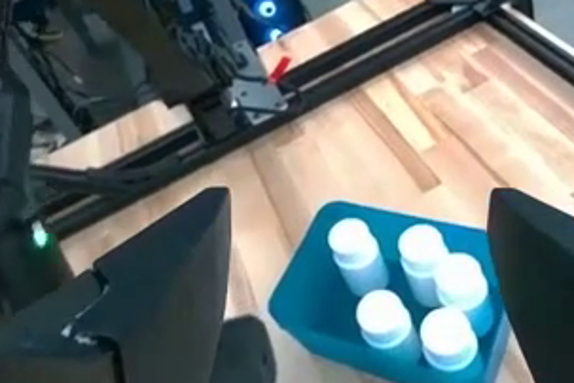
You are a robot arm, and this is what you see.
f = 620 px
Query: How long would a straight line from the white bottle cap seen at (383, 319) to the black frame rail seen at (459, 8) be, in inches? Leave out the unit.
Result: 18.7
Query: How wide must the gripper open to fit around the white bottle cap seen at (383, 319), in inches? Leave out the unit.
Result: 1.5
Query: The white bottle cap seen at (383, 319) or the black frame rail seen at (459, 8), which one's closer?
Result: white bottle cap
